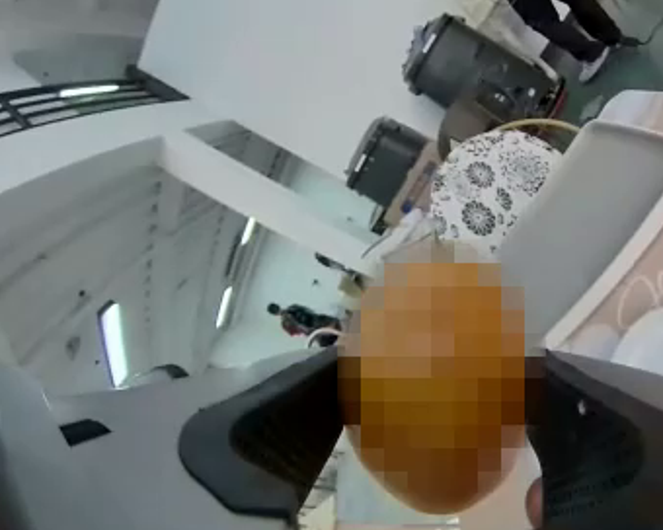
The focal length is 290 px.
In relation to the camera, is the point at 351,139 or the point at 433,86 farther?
the point at 351,139

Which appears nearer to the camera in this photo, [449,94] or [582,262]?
[582,262]

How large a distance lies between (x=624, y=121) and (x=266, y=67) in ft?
8.575

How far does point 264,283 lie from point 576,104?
519.1 centimetres

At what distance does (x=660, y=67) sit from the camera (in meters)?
0.566

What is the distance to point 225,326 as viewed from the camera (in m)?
5.902

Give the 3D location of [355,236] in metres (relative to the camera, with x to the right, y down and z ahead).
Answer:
(0.153, -0.180, 1.915)

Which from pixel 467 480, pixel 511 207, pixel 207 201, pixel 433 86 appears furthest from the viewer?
pixel 207 201

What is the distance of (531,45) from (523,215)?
2.298 meters

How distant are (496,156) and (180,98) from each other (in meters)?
2.993

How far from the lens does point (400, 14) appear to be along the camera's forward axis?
1.717m

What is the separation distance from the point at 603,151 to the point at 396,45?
2.186 m

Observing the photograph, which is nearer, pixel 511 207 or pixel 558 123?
pixel 558 123

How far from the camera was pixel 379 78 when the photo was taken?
1.994 metres

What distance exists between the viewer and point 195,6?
207.7 cm

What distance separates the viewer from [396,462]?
0.083 m

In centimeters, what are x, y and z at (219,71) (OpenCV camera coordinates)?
(-108.6, -162.5, 231.4)

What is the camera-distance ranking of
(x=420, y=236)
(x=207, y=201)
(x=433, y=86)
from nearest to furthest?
(x=420, y=236) < (x=433, y=86) < (x=207, y=201)

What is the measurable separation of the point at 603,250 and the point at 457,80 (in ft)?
5.364

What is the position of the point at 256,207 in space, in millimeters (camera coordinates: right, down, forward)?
(-499, -363, 1965)

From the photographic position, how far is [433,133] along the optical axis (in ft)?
6.771

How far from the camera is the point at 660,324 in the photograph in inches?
6.11

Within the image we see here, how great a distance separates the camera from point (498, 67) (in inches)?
50.56
